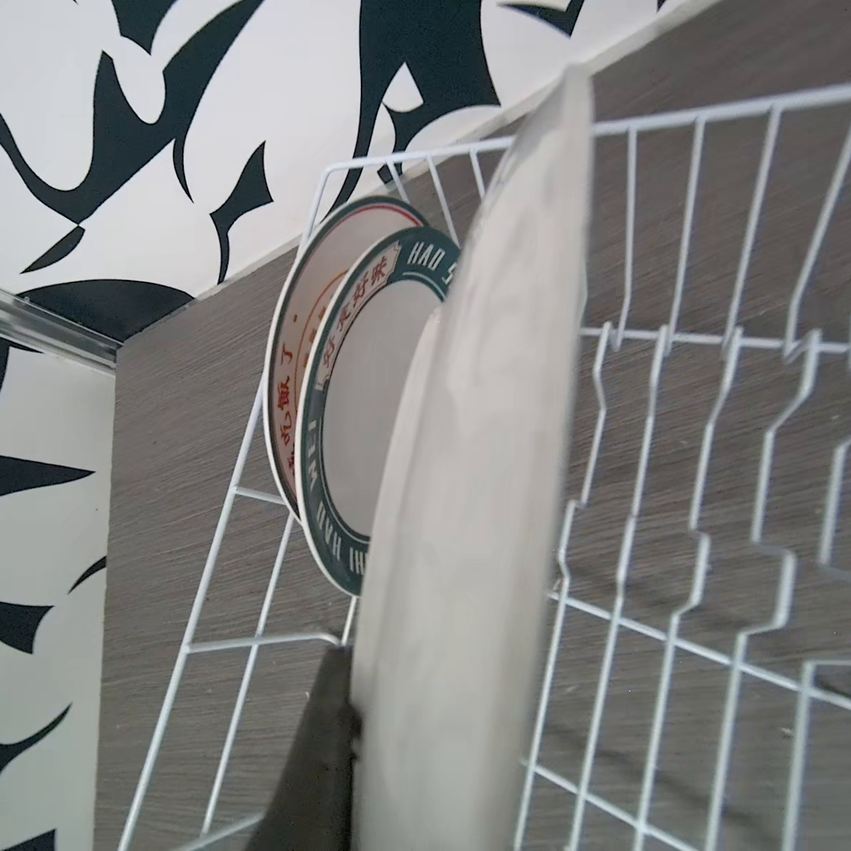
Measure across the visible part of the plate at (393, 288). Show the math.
Real span ~ 14.5 cm
Edge pixels: (312, 551), (406, 230)
Apparent span = sqrt((406 - 312)**2 + (551 - 230)**2) = 334 px
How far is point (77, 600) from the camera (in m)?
0.531
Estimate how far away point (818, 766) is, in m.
0.212
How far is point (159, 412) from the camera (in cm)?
51.1
